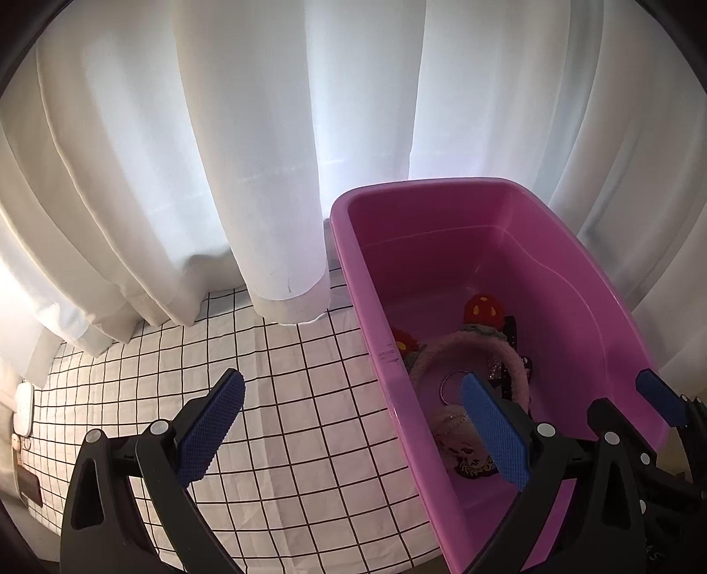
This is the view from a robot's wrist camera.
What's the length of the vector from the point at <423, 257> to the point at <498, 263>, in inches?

The distance is about 5 in.

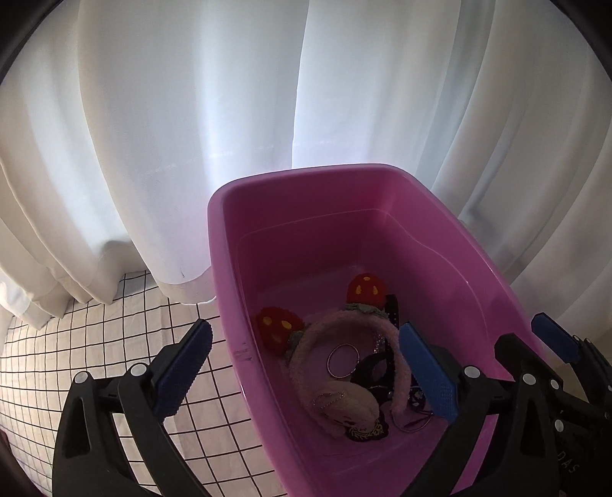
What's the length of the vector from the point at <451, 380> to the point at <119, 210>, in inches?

The distance is about 11 in.

